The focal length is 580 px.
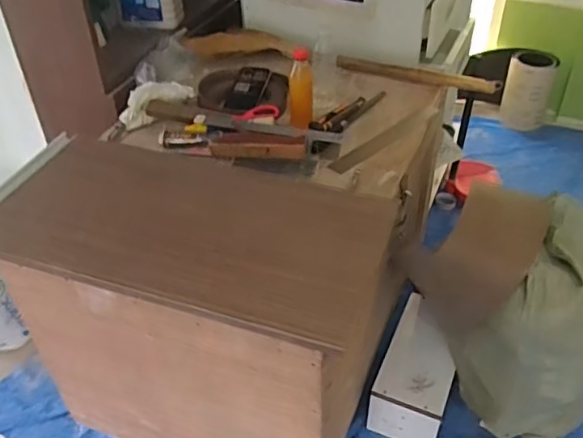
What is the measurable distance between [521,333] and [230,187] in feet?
2.32

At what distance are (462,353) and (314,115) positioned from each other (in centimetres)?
67.1

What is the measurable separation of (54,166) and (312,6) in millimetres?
860

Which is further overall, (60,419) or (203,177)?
(60,419)

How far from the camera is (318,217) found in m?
0.96

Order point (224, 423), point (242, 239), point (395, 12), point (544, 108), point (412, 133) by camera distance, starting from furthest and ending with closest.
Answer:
point (544, 108) > point (395, 12) > point (412, 133) > point (224, 423) > point (242, 239)

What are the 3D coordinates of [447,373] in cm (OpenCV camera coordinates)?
(40.2, 39.7, 147.8)

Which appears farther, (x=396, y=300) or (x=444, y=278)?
(x=396, y=300)

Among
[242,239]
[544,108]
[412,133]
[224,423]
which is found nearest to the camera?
[242,239]

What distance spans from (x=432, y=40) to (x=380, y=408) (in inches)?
39.61

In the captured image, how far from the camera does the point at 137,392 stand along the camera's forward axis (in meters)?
1.21

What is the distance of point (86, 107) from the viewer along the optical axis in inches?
57.38

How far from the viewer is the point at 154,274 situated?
3.021 ft

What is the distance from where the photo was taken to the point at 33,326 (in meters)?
1.20

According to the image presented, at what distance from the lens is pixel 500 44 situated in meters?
2.69

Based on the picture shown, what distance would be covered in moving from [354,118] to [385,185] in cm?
24.6

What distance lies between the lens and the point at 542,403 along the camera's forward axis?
4.262 feet

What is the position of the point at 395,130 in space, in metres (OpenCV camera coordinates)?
(0.230, -0.194, 1.273)

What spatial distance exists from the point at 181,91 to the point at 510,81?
1.90 meters

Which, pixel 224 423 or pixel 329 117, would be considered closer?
pixel 224 423

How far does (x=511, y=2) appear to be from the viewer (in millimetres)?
2580

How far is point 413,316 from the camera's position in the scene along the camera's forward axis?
5.198 ft

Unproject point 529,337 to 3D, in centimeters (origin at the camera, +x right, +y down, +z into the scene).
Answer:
(50.4, 25.0, 121.6)
